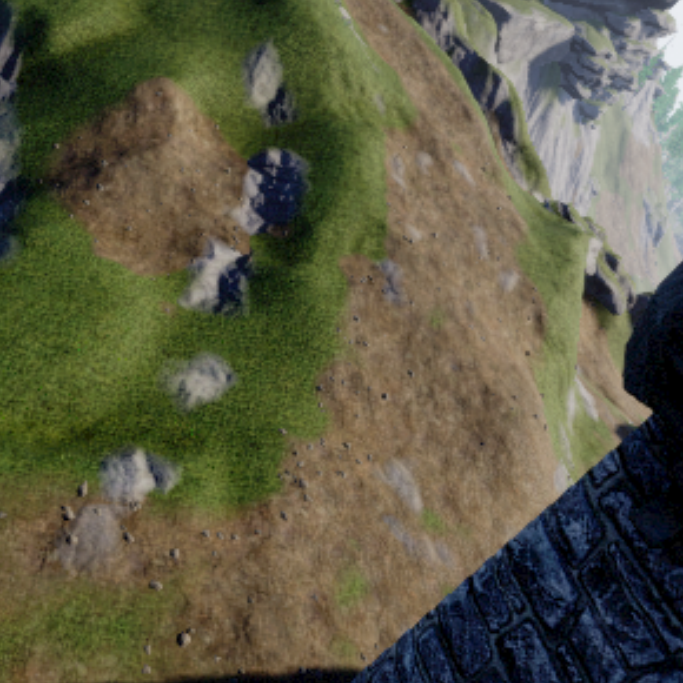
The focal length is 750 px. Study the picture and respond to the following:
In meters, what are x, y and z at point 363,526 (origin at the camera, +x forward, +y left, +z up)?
(25.00, -0.55, -5.83)

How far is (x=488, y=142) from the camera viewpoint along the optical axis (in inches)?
1843

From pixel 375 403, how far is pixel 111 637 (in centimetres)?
1379

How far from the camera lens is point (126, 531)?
2046 centimetres

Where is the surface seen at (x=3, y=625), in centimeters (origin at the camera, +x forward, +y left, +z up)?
(1728, 792, -653)

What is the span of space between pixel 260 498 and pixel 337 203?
15.8 metres

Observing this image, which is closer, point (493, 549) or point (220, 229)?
point (493, 549)

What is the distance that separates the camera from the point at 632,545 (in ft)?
23.0

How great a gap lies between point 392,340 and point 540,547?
24.0m

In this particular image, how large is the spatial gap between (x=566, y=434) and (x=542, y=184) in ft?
84.6

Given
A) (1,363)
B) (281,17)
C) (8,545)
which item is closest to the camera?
(8,545)

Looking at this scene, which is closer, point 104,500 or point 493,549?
point 104,500

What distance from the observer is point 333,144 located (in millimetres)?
36940

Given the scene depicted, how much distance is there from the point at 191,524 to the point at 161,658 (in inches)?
156

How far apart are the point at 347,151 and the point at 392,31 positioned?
15687 mm

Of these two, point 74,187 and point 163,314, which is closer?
point 163,314

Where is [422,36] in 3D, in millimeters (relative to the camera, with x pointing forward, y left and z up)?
(49586, -5175, 20464)

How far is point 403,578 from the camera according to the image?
24.4 metres

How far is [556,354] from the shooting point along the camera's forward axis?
1556 inches

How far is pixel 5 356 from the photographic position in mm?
23158

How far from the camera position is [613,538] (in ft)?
23.5

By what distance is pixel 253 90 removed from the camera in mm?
36985

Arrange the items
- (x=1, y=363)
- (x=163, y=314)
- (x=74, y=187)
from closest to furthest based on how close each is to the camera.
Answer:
1. (x=1, y=363)
2. (x=163, y=314)
3. (x=74, y=187)
